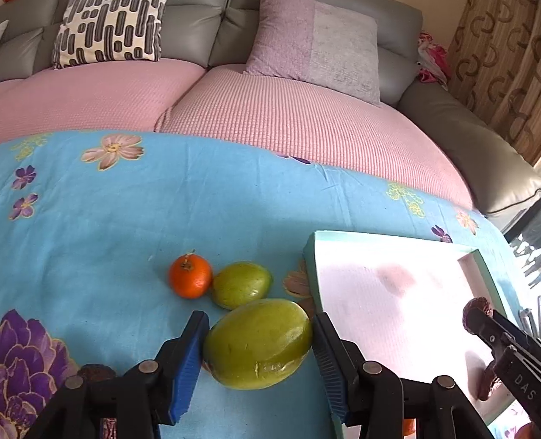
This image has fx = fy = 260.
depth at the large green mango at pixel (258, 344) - 9 centimetres
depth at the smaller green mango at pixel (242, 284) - 18 centimetres
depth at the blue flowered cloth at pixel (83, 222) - 21 centimetres
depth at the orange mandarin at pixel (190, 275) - 18 centimetres
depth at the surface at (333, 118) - 49 centimetres
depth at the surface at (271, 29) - 59 centimetres
